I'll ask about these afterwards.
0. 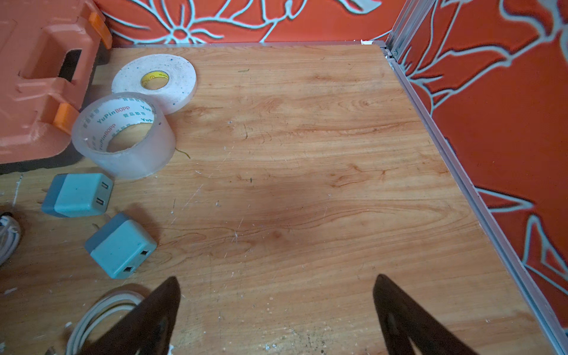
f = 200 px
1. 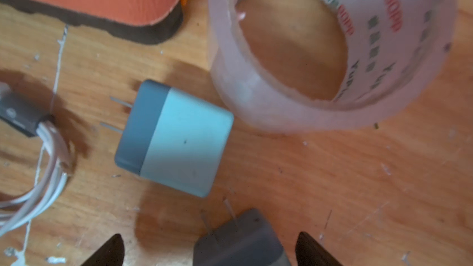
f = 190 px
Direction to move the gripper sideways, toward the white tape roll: right.
